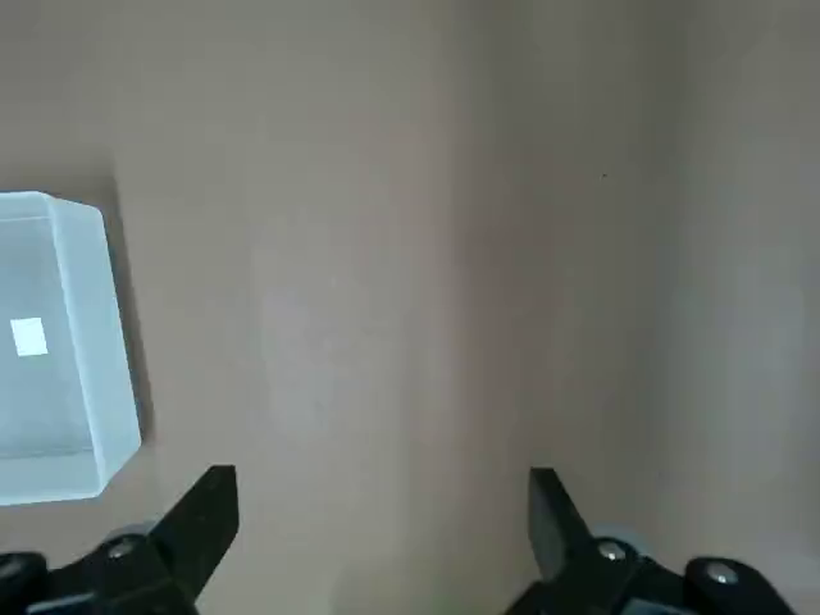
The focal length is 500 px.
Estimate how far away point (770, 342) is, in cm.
62.6
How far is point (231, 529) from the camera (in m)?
0.138
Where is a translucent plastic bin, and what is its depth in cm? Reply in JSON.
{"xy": [69, 428], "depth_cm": 61.7}
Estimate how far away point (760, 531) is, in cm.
66.7
